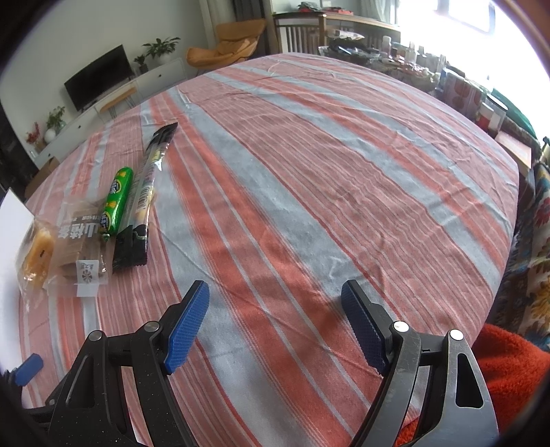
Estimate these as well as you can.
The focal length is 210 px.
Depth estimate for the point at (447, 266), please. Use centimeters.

The camera is 11.3 cm from the point at (447, 266).

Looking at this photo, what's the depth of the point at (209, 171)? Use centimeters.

The depth is 19.2 cm.

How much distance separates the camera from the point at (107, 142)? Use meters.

0.307 m or so.

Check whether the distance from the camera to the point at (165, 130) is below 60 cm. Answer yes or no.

yes

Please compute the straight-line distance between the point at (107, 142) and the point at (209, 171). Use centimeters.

32.1 cm

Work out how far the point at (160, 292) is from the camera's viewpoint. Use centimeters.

Maybe 12.9 cm.

